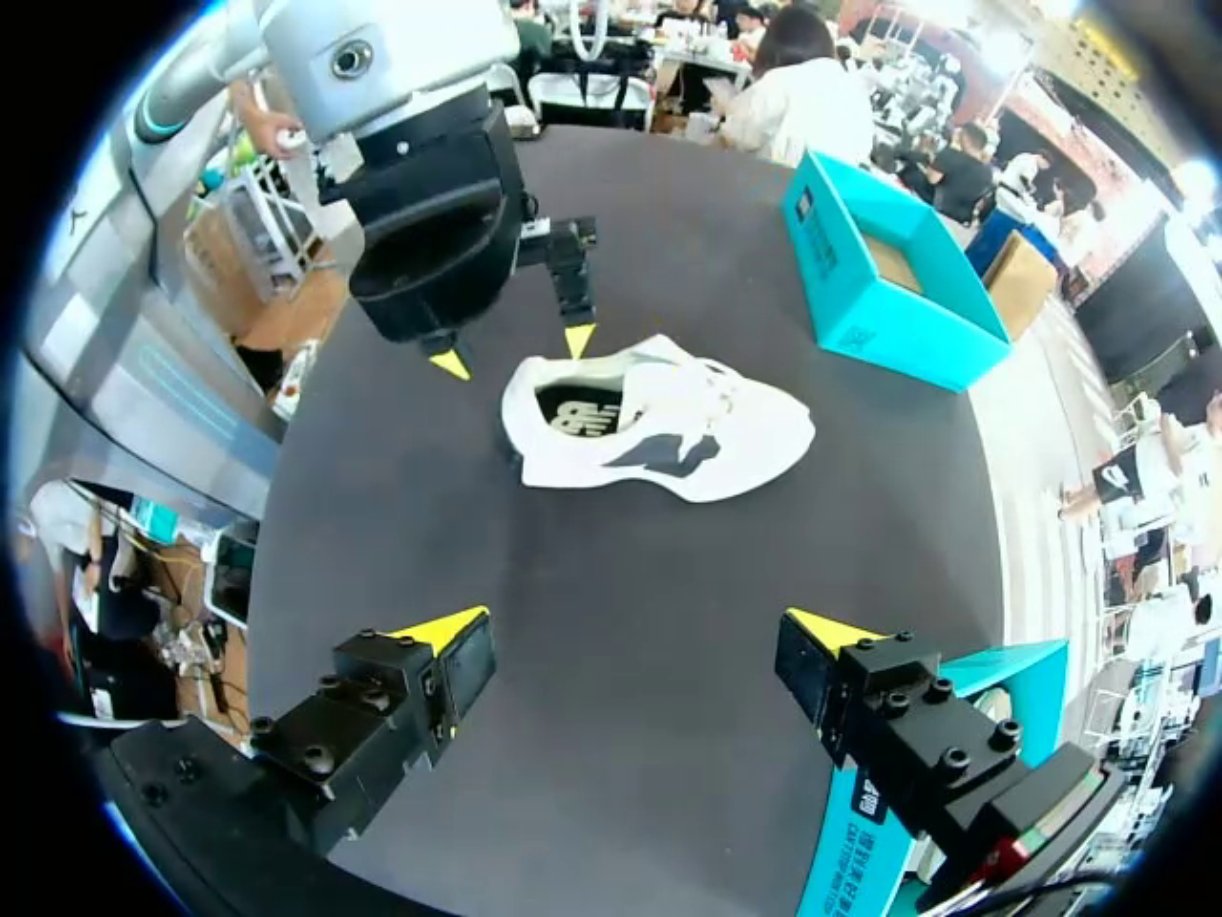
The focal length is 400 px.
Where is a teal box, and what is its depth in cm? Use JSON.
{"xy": [944, 335], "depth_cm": 39.3}
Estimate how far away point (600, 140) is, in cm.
62.4
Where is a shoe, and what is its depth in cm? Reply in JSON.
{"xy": [646, 411], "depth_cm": 29.2}
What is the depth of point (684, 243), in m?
0.512
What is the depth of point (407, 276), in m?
0.112
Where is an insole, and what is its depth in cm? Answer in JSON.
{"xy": [575, 409], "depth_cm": 34.9}
